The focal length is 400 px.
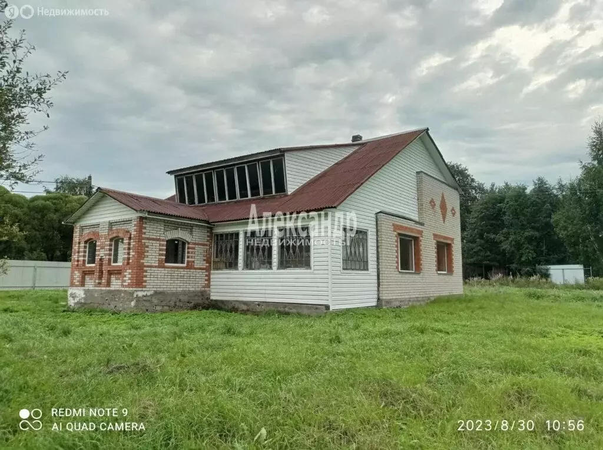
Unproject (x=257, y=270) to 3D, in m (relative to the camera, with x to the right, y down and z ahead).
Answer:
(-1.45, 1.50, 13.16)

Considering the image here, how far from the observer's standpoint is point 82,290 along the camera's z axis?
14.0 metres

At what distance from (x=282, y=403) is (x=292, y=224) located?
335 inches

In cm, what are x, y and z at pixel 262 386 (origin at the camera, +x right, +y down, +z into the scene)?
(-45, 188, 461)

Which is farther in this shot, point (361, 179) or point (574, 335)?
point (361, 179)

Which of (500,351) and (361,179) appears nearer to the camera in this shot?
(500,351)

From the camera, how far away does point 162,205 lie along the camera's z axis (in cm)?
1419

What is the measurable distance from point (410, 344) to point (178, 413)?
14.0ft

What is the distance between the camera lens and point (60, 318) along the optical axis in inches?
453

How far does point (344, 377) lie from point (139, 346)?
12.3 ft

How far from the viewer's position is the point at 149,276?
500 inches

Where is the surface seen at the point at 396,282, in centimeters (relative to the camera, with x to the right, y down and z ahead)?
(333, 204, 1403)

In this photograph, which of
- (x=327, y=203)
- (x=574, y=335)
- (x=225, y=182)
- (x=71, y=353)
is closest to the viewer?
(x=71, y=353)

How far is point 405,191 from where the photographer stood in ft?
51.3

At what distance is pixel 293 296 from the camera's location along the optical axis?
12125 millimetres

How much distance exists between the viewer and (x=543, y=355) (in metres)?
6.14

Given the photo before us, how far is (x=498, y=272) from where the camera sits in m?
43.5

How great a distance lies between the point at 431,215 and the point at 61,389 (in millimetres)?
15073

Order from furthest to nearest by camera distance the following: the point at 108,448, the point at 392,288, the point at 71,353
the point at 392,288
the point at 71,353
the point at 108,448

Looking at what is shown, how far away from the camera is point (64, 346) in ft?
21.7

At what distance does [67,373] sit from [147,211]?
25.5ft

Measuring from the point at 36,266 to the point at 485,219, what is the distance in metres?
41.8

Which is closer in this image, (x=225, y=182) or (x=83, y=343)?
(x=83, y=343)
